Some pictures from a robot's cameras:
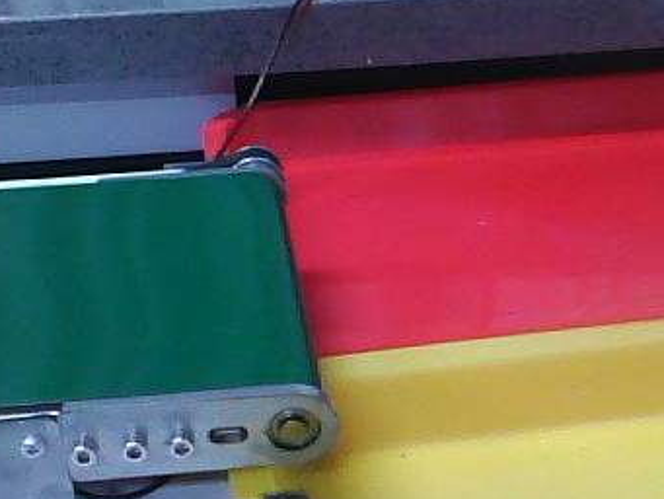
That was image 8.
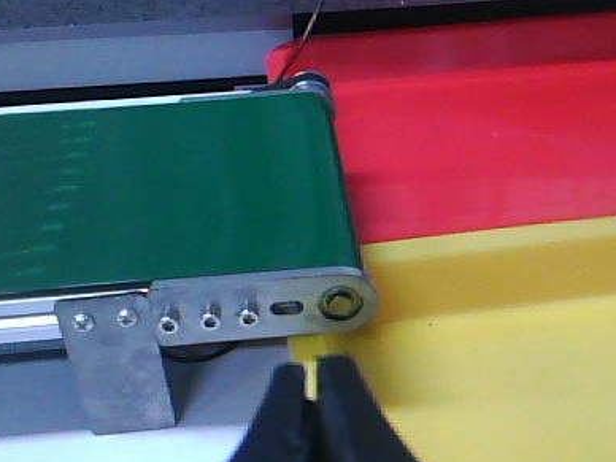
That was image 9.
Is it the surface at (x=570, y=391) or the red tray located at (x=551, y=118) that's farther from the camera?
the red tray located at (x=551, y=118)
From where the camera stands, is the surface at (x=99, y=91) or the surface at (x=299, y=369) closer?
the surface at (x=299, y=369)
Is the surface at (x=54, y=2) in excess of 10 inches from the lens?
yes
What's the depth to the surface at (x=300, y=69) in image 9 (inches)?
approximately 21.8 inches
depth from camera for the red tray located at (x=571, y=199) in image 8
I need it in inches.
approximately 21.1 inches
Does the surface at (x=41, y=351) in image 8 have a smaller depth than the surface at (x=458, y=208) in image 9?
yes
